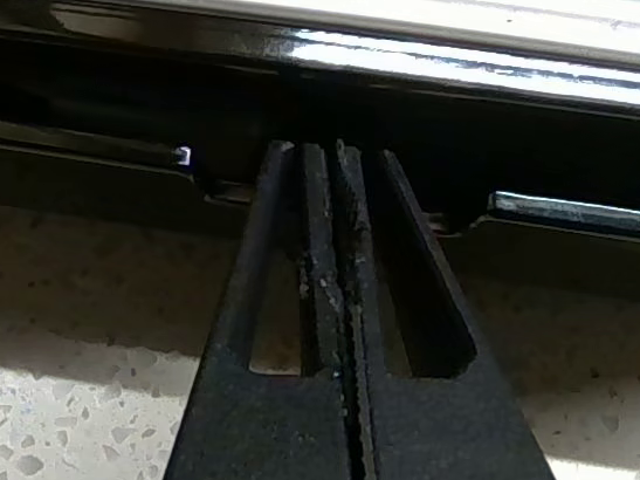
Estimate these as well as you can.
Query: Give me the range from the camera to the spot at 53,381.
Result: 15.0 centimeters
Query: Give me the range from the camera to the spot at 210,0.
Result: 10.5 centimeters
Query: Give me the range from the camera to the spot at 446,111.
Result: 10.8 centimeters
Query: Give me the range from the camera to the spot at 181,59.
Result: 10.4 centimeters
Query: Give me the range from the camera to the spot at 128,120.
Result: 11.8 centimeters
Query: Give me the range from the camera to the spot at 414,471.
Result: 7.5 centimeters
